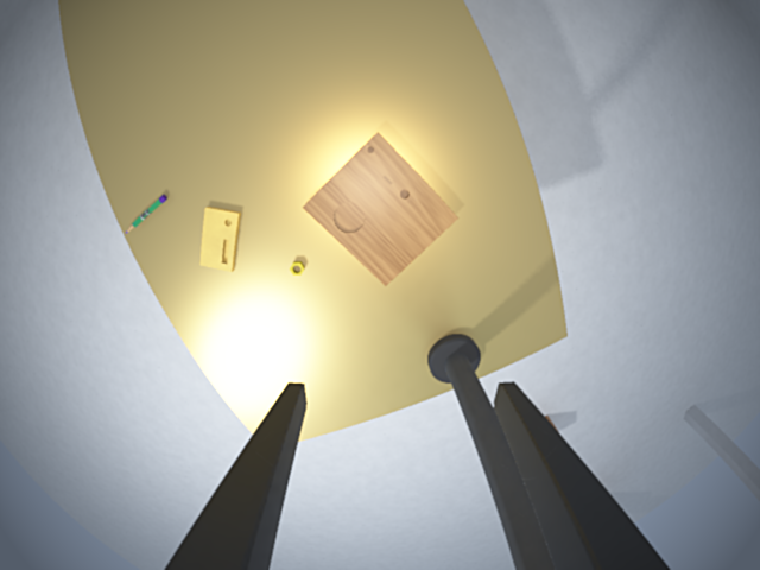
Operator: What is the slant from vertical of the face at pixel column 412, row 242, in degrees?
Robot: 90
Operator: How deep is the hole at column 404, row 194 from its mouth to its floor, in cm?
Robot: 1.0
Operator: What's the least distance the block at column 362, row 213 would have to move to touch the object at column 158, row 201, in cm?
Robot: 22.0
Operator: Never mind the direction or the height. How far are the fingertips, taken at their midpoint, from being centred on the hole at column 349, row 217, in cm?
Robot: 2.9
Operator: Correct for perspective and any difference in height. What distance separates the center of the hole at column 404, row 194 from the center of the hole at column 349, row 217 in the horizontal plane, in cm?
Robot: 8.0
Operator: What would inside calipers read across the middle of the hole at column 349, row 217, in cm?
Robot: 4.2
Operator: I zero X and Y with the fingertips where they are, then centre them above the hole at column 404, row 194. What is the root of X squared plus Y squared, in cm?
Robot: 6.2
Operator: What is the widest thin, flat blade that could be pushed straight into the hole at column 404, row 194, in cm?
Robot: 1.3
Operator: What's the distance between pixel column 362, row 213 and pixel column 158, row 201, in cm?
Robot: 31.4
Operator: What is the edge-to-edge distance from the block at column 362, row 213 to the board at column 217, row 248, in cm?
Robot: 9.5
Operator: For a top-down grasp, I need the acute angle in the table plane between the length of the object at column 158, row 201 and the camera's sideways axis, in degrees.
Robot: 28
